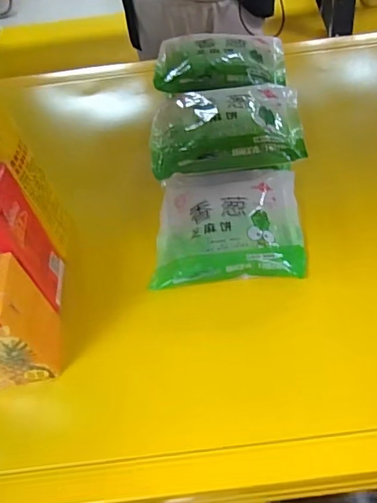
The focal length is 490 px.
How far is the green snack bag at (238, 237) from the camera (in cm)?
34.9
